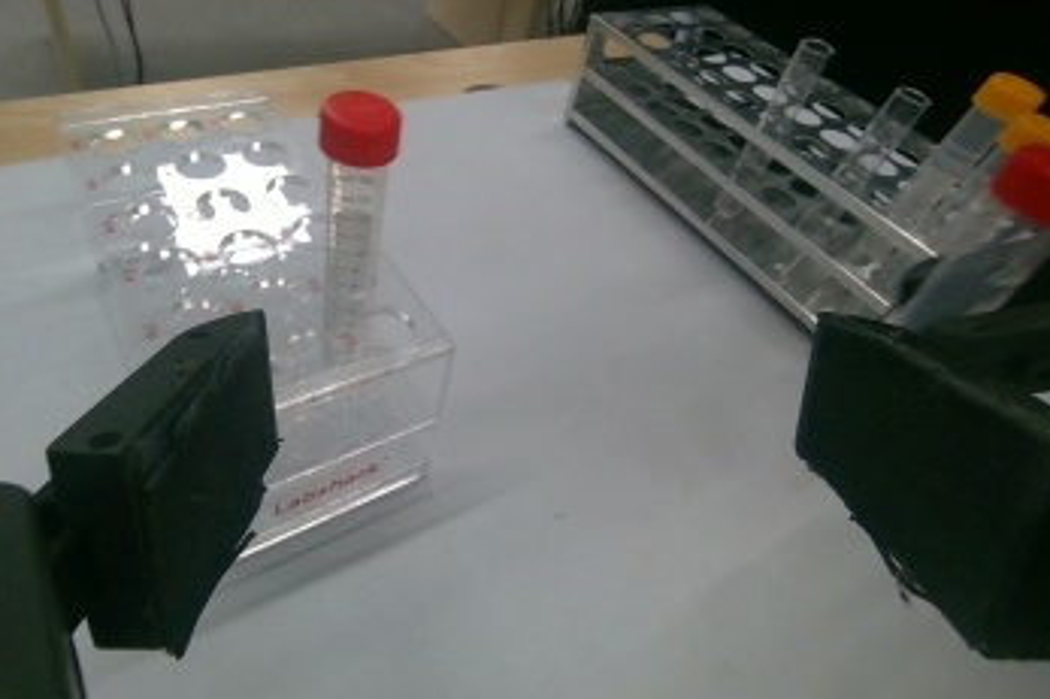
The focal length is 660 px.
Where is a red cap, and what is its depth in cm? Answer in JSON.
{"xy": [358, 116], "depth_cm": 16.4}
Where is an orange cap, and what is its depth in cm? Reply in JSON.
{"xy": [1006, 98], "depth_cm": 25.8}
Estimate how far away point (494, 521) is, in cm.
23.4
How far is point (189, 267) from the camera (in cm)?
19.9
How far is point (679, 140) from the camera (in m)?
0.366
